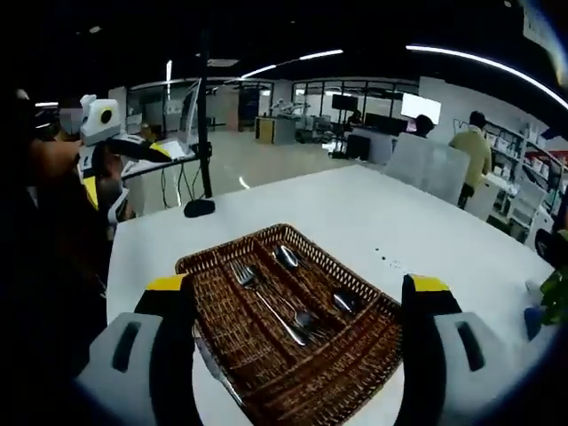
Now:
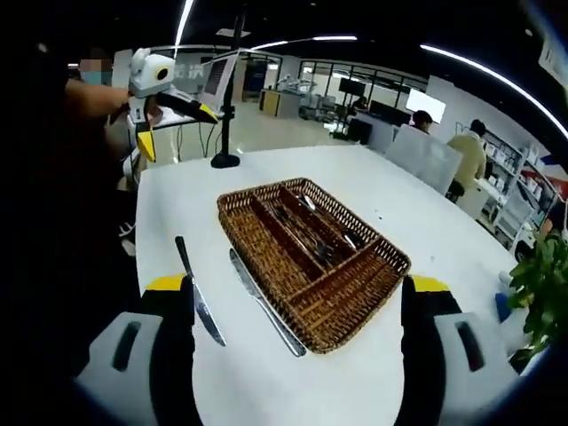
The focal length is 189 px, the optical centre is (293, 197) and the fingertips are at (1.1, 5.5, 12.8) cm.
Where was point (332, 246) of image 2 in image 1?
[317, 313]
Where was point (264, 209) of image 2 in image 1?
[230, 275]
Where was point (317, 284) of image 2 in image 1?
[293, 370]
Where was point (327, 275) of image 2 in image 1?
[307, 360]
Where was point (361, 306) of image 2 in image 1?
[354, 386]
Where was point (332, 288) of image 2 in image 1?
[314, 370]
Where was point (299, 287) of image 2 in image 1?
[271, 371]
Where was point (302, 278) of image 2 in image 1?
[275, 359]
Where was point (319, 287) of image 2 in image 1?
[297, 372]
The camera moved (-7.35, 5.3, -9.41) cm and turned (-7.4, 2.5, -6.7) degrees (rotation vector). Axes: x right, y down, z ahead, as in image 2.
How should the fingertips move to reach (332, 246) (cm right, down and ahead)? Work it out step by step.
Same point in image 1: (317, 313)
Lens distortion: too large to triangulate
Depth ≈ 37.2 cm
Right of the camera ≈ 8.0 cm
Down from the camera ≈ 9.9 cm
From the fingertips = (right, down, depth) - fingertips = (8.0, 9.9, 37.2) - (1.1, 5.5, 12.8) = (6.9, 4.4, 24.4) cm
Between the fingers? no
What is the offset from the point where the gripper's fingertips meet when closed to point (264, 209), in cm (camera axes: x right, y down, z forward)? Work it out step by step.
Same point in image 1: (230, 275)
Lens distortion: too large to triangulate
Depth ≈ 38.6 cm
Right of the camera = (x - centre x) · depth / focal length = (264 - 293) · 38.6 / 189 = -5.9 cm
Down from the camera = (y - centre y) · depth / focal length = (209 - 197) · 38.6 / 189 = 2.5 cm
From the fingertips = (right, down, depth) - fingertips = (-5.9, 2.5, 38.6) - (1.1, 5.5, 12.8) = (-7.0, -3.0, 25.8) cm
Between the fingers? no
